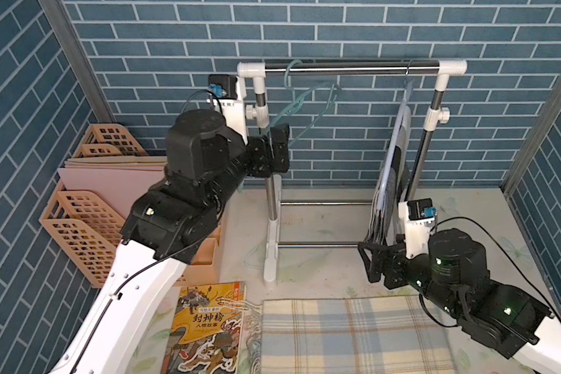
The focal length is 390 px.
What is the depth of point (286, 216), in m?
1.162
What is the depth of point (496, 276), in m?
1.044
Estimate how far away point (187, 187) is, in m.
0.452
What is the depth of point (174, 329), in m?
0.928
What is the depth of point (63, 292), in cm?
89.2
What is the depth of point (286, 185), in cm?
124.8
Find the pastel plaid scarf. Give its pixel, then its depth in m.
(304, 353), 0.882 m
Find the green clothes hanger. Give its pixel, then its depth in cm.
(280, 120), 78.3 cm
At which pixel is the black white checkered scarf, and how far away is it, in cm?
(393, 164), 76.8 cm
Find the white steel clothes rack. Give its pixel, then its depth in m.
(273, 242), 1.055 m
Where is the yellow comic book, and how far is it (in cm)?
(205, 341), 90.0 cm
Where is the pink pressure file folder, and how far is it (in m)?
(125, 185), 0.878 m
